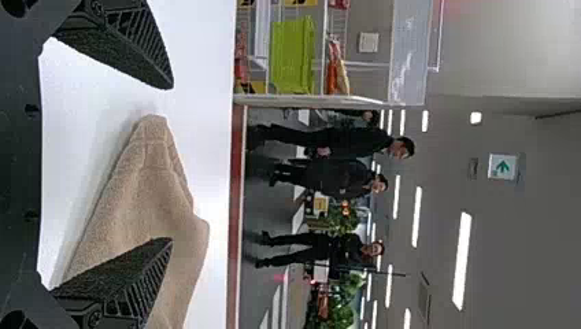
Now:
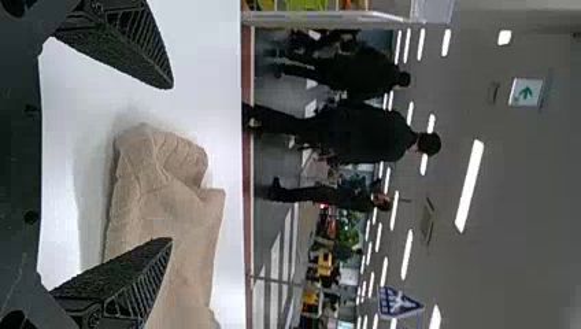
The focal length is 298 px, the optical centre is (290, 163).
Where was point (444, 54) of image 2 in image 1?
[424, 130]
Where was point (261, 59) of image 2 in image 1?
[252, 133]
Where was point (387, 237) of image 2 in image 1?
[383, 315]
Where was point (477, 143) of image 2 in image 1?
[465, 215]
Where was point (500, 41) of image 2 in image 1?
[473, 121]
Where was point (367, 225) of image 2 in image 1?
[362, 302]
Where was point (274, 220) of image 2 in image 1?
[262, 296]
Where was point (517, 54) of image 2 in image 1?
[489, 133]
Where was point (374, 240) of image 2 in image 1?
[370, 319]
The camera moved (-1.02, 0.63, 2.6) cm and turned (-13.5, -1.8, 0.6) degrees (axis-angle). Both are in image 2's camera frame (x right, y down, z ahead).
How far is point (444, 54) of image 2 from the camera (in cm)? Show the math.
Same point in image 1: (424, 130)
Lens distortion: small
Corrected for the turn = (424, 130) rotated by (13.5, 1.8, -0.6) degrees = (443, 53)
Parallax in x = 443 - 444 = -1 px, too small to triangulate
Depth ≈ 562.0 cm
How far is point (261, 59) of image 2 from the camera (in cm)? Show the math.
Same point in image 1: (252, 133)
Lens distortion: small
Corrected for the turn = (252, 133) rotated by (13.5, 1.8, -0.6) degrees = (259, 60)
Parallax in x = 259 - 261 = -2 px, too small to triangulate
Depth ≈ 329.9 cm
